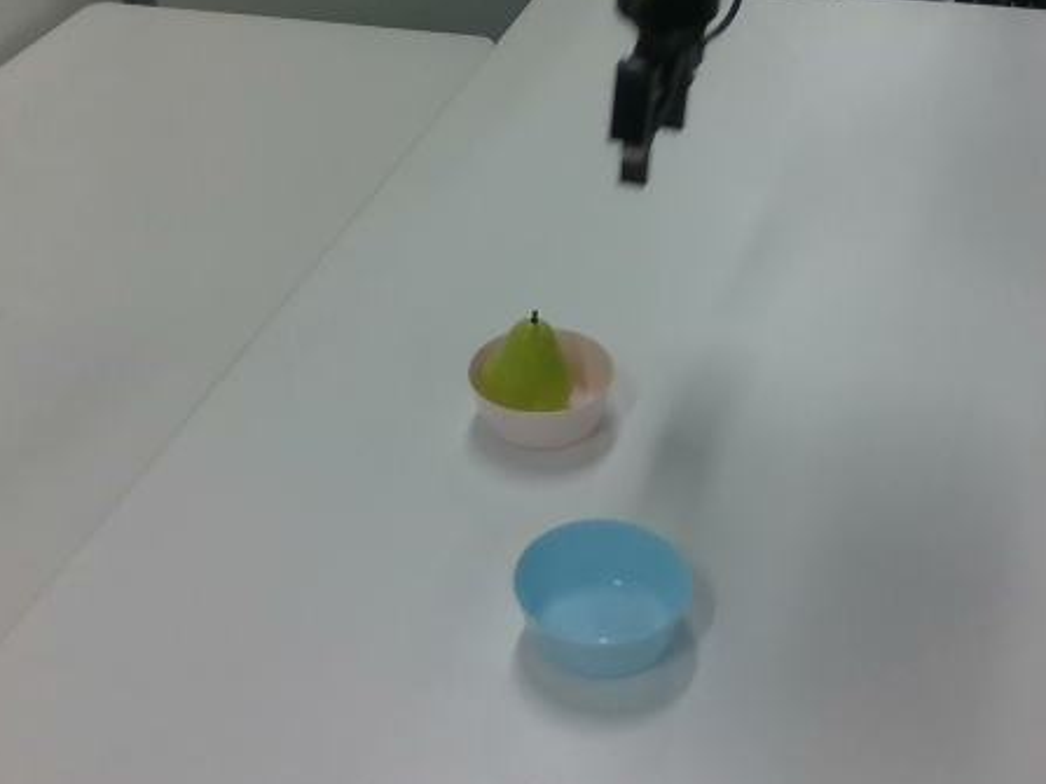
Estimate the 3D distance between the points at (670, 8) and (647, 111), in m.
0.071
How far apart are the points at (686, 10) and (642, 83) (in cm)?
5.8
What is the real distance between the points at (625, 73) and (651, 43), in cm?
3.4
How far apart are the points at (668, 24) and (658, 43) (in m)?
0.015
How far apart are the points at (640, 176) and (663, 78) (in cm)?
7.2
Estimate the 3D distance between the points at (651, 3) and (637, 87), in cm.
5.8
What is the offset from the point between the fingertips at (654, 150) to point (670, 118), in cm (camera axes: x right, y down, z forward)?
1.6, -3.0, 2.8
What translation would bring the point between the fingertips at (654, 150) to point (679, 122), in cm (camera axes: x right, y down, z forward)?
2.4, -2.6, 2.7
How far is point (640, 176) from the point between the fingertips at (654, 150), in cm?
5.6
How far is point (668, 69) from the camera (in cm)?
101.7
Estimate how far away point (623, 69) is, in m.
0.983
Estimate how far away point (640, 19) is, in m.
0.992
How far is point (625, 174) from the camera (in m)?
1.045
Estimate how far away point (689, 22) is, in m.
0.986
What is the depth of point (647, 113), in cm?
99.1
